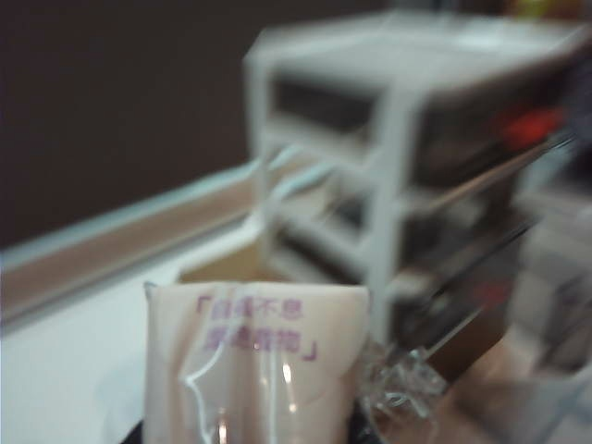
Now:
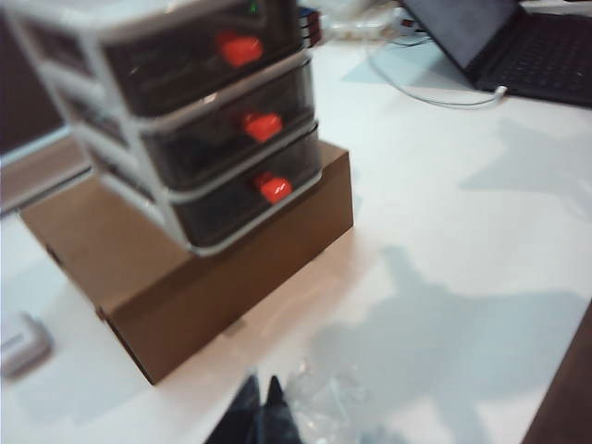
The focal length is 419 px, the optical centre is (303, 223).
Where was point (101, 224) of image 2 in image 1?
hidden
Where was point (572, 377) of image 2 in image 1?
out of view
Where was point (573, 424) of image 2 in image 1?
out of view
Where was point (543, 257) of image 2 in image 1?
out of view
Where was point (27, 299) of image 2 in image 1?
hidden
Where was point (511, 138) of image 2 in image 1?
out of view
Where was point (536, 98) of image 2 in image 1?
out of view
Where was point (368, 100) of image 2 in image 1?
hidden
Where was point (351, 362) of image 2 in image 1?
out of view
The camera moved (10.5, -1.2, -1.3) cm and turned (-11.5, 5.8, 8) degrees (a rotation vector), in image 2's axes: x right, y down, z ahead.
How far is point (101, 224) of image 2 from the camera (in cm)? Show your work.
Same point in image 1: hidden, so can't triangulate
Depth by eye ≈ 33.2 cm
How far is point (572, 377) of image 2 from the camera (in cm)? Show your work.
Same point in image 1: out of view, so can't triangulate
Depth by eye ≈ 29.0 cm
